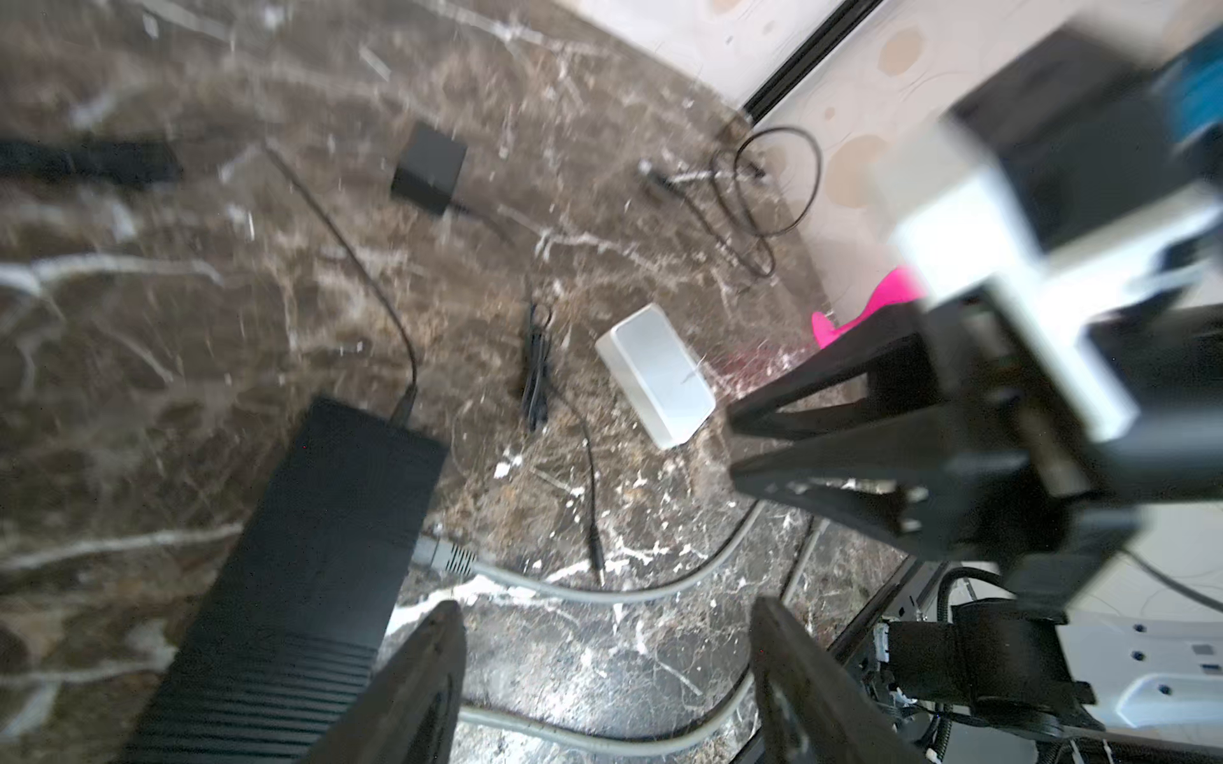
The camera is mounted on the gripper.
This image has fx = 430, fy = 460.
(1) Would a robot be mistaken if it reported that the marble appears right of the black power lead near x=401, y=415 in the camera image?
(A) no
(B) yes
Solution: (B) yes
(2) If the camera swivels sideways, in which direction, right or left, does the black power lead get centred before it is lost?
(A) right
(B) left
Solution: (B) left
(3) If the gripper is at the image centre, which way, right or left, must it move in the image to get away from the marble?
(A) left
(B) right
Solution: (B) right
